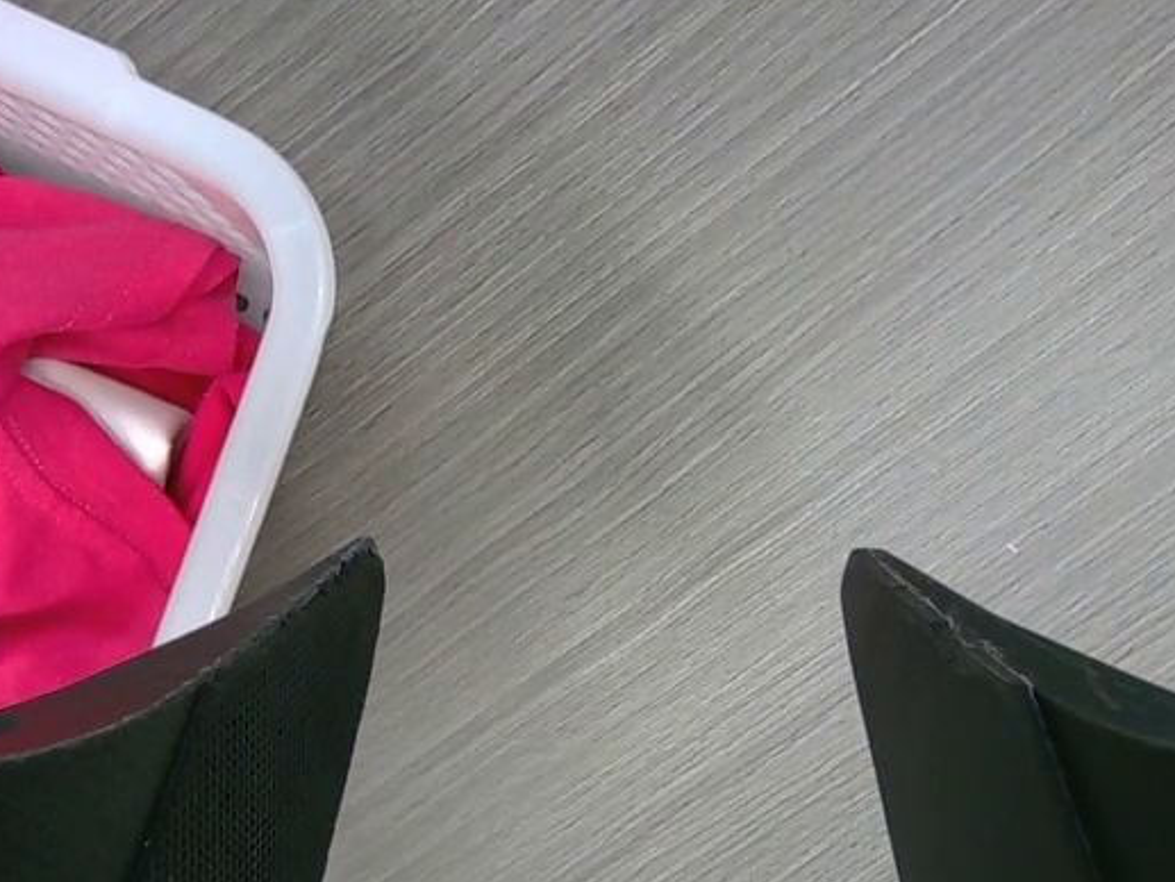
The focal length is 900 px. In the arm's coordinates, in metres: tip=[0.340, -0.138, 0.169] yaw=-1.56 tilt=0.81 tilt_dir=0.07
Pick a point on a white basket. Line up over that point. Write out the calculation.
White basket: at (64, 112)
Going straight down, the gripper lands at: (654, 475)
Error right in the image ≈ -0.128 m
Error up in the image ≈ 0.091 m
Image right, in the arm's axes = (cos(yaw), sin(yaw)) = (cos(-1.56), sin(-1.56)) = (0.011, -1.000)
Image up, in the arm's axes = (-sin(yaw), cos(yaw)) = (1.000, 0.011)
Move = error right * image right + error up * image up = -0.128 * (0.011, -1.000) + 0.091 * (1.000, 0.011) = (0.090, 0.129) m
Target = tip + move = (0.340, -0.138) + (0.090, 0.129) = (0.430, -0.009) m
Length of the move = sqrt(0.090^2 + 0.129^2) = 0.157 m
Lined up already (within 0.02 m)? 0.157 >= 0.02, so no
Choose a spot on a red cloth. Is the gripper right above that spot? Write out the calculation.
Red cloth: at (51, 544)
Going straight down, the gripper lands at: (654, 475)
Error right in the image ≈ -0.163 m
Error up in the image ≈ -0.013 m
Image right, in the arm's axes = (cos(yaw), sin(yaw)) = (cos(-1.56), sin(-1.56)) = (0.011, -1.000)
Image up, in the arm's axes = (-sin(yaw), cos(yaw)) = (1.000, 0.011)
Move = error right * image right + error up * image up = -0.163 * (0.011, -1.000) + (-0.013) * (1.000, 0.011) = (-0.015, 0.163) m
Target = tip + move = (0.340, -0.138) + (-0.015, 0.163) = (0.325, 0.025) m
Length of the move = sqrt((-0.015)^2 + 0.163^2) = 0.164 m
Lined up (within 0.02 m)? 0.164 >= 0.02, so no
